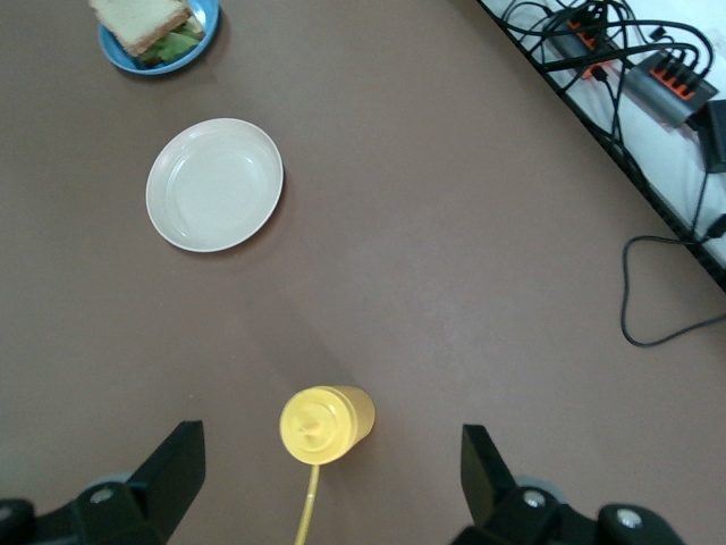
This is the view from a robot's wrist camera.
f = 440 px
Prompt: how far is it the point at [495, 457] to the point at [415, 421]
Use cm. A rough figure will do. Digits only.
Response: 40

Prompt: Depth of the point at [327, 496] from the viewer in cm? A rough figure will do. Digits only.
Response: 50

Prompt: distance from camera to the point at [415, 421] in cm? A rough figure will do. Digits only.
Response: 51

